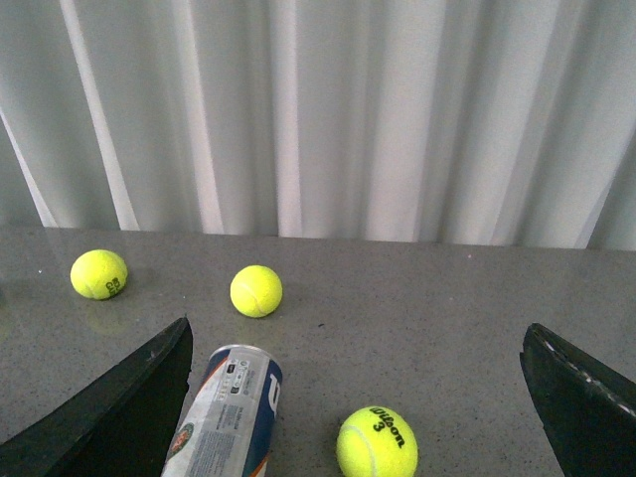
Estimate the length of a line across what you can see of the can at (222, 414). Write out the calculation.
Actual size: about 7.4 cm
Edges: (189, 407), (273, 425)
Apparent size = sqrt((273 - 189)^2 + (425 - 407)^2) = 86 px
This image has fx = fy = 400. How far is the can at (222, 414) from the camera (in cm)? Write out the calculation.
Depth = focal length * actual size / apparent size = 400 * 7.4 / 86 = 34.4 cm
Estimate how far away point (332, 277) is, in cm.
62.3
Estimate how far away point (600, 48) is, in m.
0.565
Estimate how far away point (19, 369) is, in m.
0.449
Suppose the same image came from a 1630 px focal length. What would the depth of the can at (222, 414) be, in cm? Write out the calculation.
Depth = focal length * actual size / apparent size = 1630 * 7.4 / 86 = 140.3 cm
